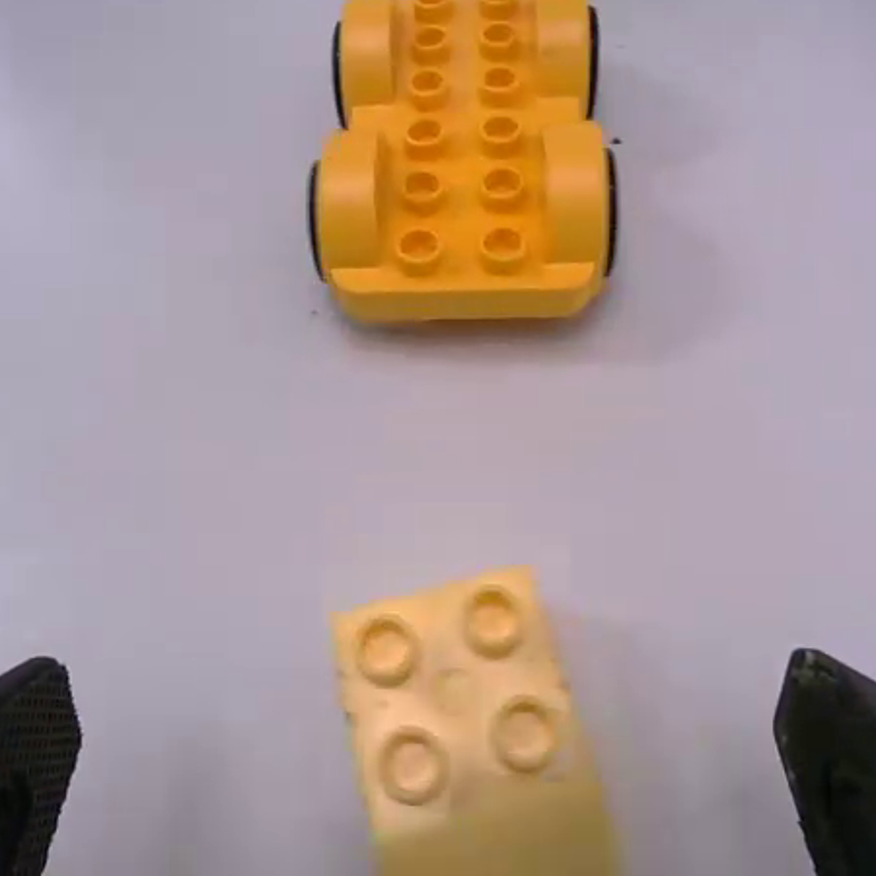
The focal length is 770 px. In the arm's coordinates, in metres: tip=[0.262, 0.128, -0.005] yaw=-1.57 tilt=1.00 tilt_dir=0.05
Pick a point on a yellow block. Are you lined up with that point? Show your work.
Yellow block: pixel (477, 777)
Spot straight below the gripper: (430, 717)
Gap right in the picture: about 0.006 m
Gap up in the picture: about -0.007 m
Picture right, in the arm's axes = (cos(yaw), sin(yaw)) = (cos(-1.57), sin(-1.57)) = (0.001, -1.000)
Picture up, in the arm's axes = (-sin(yaw), cos(yaw)) = (1.000, 0.001)
Move = gap right * picture right + gap up * picture up = 0.006 * (0.001, -1.000) + (-0.007) * (1.000, 0.001) = (-0.007, -0.006) m
New position = tip + move = (0.262, 0.128) + (-0.007, -0.006) = (0.255, 0.122) m
Distance to move = sqrt((-0.007)^2 + (-0.006)^2) = 0.009 m
Lined up (within 0.02 m)? 0.009 < 0.02, so yes
